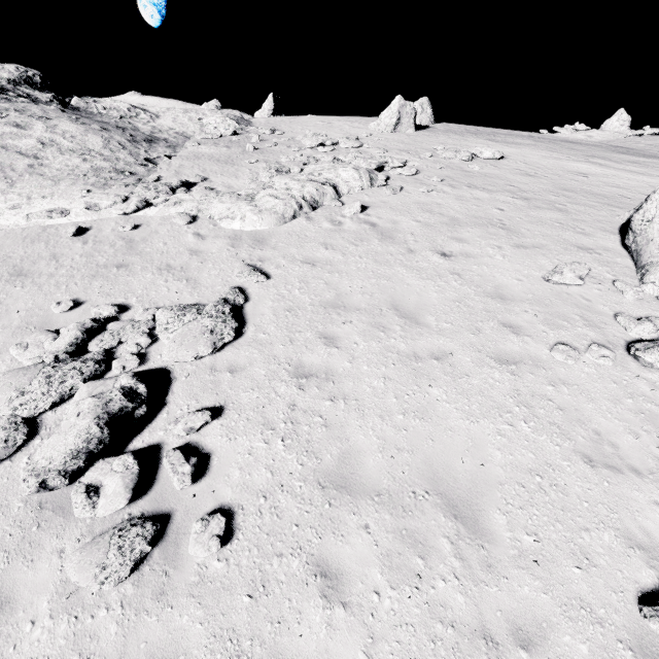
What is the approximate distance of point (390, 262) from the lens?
9664 mm

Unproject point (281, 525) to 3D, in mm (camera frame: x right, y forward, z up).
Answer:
(-682, 4691, -2793)

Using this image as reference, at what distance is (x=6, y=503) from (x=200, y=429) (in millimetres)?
2870

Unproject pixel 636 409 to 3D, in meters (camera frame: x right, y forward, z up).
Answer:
(5.48, 5.88, -1.42)

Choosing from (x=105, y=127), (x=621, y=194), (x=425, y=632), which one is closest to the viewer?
(x=425, y=632)

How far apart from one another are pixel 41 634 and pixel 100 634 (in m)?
0.71

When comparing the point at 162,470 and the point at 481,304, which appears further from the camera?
the point at 481,304

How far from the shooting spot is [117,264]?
981 cm

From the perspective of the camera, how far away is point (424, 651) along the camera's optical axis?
148 inches

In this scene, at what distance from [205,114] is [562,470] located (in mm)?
31713

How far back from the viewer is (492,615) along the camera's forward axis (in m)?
3.95

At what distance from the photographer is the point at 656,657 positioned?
3.66 m

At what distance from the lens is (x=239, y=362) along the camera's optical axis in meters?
6.88

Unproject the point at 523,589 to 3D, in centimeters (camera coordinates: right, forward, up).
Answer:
(242, 411, -325)

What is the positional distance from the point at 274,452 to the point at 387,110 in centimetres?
2663

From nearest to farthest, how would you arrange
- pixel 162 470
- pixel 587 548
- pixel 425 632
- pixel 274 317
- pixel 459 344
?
pixel 425 632 < pixel 587 548 < pixel 162 470 < pixel 459 344 < pixel 274 317

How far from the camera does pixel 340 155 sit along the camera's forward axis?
18.1 metres

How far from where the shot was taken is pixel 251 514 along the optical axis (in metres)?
4.80

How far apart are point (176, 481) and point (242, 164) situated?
55.9ft

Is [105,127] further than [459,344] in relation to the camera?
Yes

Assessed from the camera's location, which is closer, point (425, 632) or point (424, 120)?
point (425, 632)

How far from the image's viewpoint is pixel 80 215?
12.2 m

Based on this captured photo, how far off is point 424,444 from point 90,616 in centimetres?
502
